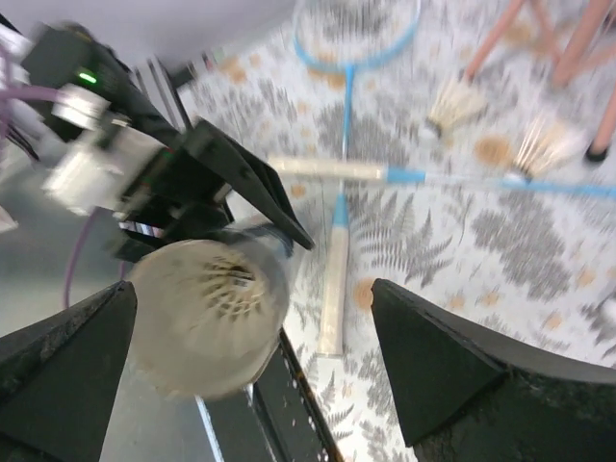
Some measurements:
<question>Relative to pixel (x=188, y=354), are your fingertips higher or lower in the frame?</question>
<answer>higher</answer>
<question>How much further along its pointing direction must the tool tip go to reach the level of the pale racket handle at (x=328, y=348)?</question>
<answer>0.125 m</answer>
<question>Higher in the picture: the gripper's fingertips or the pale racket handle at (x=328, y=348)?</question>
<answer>the gripper's fingertips</answer>
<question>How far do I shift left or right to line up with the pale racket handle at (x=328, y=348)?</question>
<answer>0.085 m right</answer>
